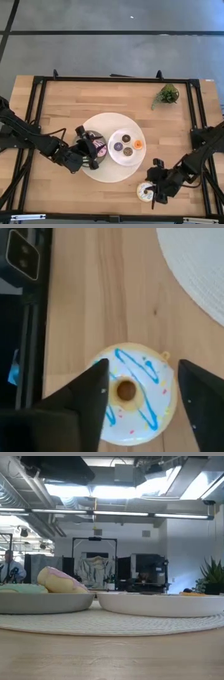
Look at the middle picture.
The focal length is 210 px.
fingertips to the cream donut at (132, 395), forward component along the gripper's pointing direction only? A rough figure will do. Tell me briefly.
5 cm from the fingertips.
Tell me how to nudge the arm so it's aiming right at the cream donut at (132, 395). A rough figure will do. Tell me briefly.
Move 1 cm to the left and 5 cm down.
